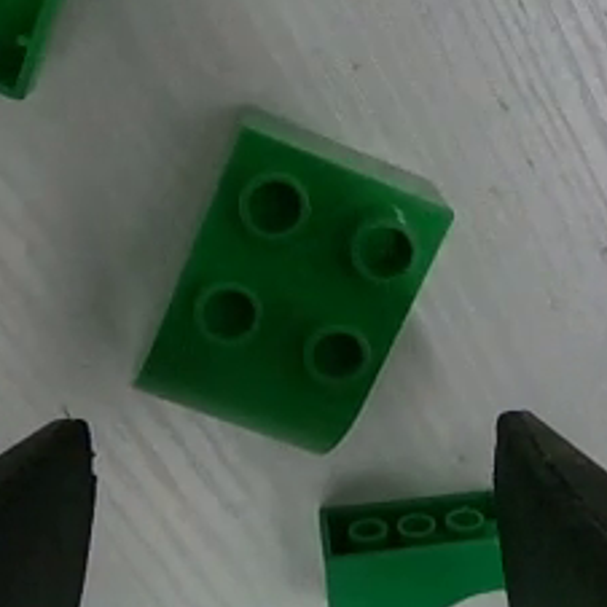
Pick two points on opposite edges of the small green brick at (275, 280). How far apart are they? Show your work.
Actual span ≈ 3.0 cm
Opposite edges: (195, 248), (397, 329)
Span in pixels = √((397 - 195)² + (329 - 248)²) = 218 px
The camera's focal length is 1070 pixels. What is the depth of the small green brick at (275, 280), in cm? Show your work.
Depth = focal length · actual span / span in pixels = 1070 · 3.0 / 218 = 14.7 cm
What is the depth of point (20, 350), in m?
0.167
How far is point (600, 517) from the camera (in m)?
0.102
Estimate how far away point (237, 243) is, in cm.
14.3
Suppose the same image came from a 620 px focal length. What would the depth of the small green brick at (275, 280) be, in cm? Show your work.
Depth = focal length · actual span / span in pixels = 620 · 3.0 / 218 = 8.5 cm
